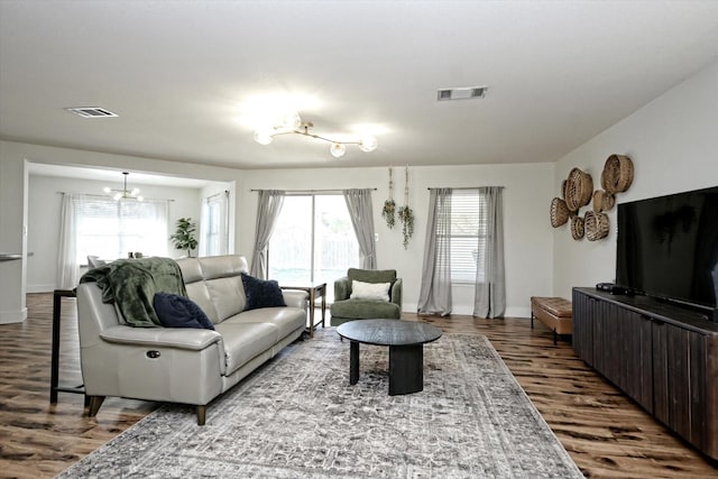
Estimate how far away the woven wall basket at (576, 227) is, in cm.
487.1
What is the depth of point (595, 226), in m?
4.20
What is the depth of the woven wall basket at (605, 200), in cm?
413.7
